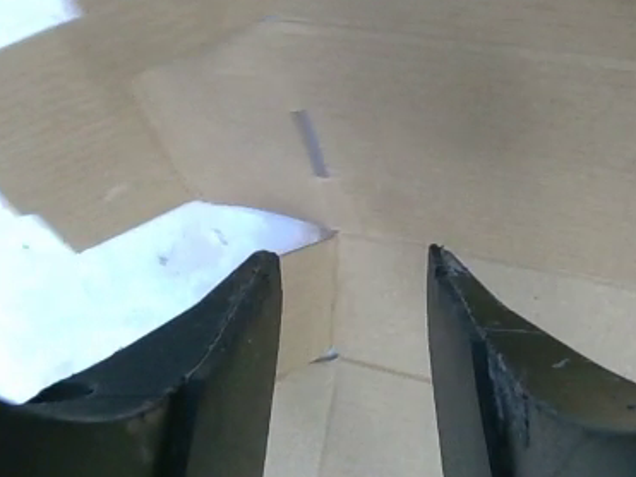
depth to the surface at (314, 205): 232 mm.
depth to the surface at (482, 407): 81 mm.
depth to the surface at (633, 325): 214 mm.
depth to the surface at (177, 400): 72 mm.
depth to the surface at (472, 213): 203 mm.
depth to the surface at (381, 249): 241 mm.
